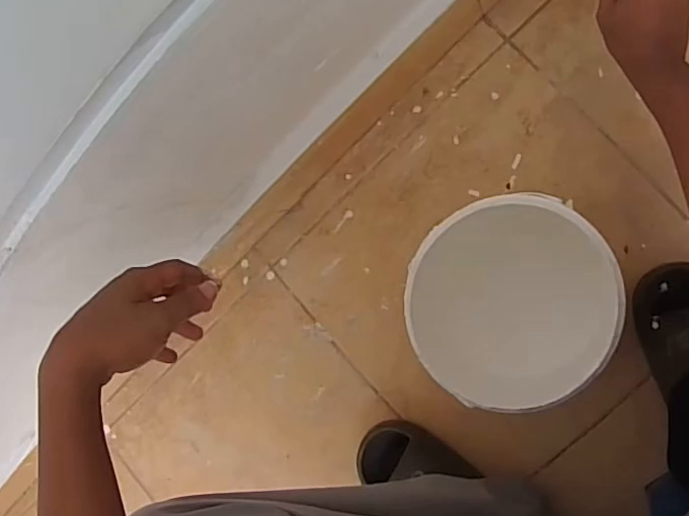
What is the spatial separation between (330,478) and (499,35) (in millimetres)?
587

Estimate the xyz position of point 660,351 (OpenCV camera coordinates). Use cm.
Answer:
(32.7, 11.1, 59.8)

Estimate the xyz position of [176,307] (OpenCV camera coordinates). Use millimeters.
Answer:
(-118, 37, 431)

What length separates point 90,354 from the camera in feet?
1.249

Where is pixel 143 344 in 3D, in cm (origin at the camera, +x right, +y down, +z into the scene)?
(-13.6, 6.2, 40.7)

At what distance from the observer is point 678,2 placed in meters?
0.437

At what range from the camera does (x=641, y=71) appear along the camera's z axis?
0.449 meters

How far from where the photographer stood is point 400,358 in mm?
731

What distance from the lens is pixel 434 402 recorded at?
0.719 meters

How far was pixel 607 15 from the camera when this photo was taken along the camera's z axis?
1.529 ft

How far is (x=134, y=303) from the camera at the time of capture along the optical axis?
405 mm

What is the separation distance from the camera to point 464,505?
580 millimetres

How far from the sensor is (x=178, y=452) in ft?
2.772

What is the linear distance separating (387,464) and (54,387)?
43.8cm
